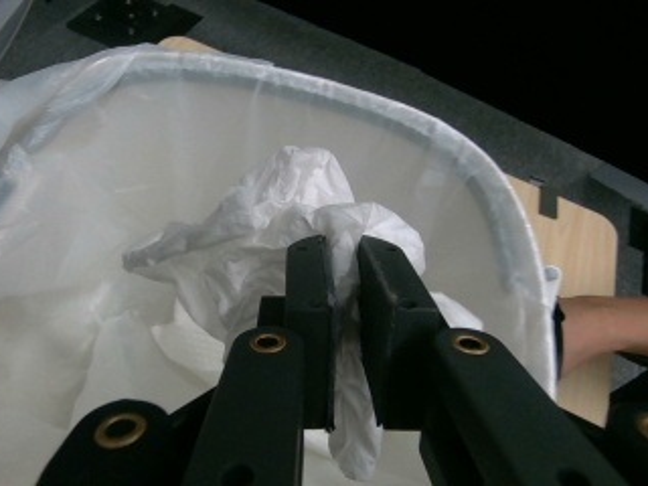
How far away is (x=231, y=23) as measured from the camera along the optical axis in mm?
1604

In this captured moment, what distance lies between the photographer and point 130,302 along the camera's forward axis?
0.242 m

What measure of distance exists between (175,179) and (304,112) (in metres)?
0.075

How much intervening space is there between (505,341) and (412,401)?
9.6 cm

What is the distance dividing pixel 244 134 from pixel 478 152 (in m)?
0.107

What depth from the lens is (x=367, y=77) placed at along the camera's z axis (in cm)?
157.0

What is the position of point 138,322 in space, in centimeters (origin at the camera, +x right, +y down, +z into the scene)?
(-10.6, 4.6, 24.5)

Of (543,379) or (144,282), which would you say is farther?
(144,282)

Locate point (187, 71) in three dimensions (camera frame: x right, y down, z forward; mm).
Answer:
(-59, -74, 188)

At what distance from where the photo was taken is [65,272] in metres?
0.185

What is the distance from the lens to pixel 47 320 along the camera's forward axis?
185 millimetres

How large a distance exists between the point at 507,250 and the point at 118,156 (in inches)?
6.83

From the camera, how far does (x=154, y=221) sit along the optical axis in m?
0.230

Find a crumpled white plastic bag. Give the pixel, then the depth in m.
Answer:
[278, 217], 0.127 m

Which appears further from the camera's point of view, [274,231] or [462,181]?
[462,181]

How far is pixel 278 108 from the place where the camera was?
0.201 meters

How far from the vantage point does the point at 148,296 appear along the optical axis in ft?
0.815

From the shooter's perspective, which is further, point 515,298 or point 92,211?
point 92,211
